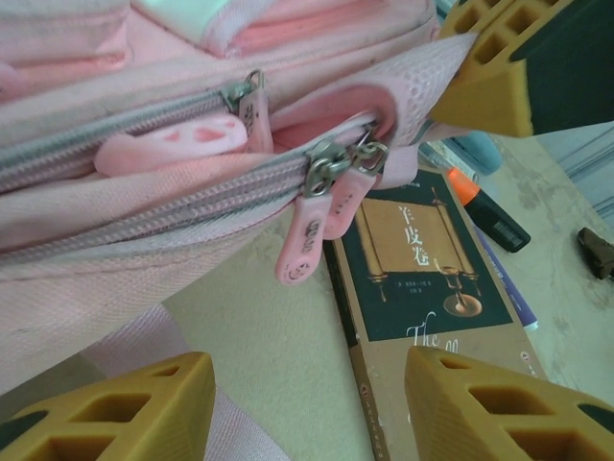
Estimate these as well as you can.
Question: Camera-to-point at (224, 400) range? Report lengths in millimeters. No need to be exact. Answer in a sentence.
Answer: It's about 169 millimetres away.

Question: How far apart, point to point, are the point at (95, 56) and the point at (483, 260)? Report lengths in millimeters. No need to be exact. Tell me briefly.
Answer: Around 292 millimetres.

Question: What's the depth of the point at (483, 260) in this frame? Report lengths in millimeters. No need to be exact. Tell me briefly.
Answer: Depth: 301 millimetres.

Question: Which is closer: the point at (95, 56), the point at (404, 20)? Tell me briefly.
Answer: The point at (95, 56), it seems.

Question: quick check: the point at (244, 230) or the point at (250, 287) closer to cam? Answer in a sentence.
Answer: The closer one is the point at (244, 230).

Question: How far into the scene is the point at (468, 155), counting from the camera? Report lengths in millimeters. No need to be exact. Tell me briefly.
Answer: Estimated at 390 millimetres.

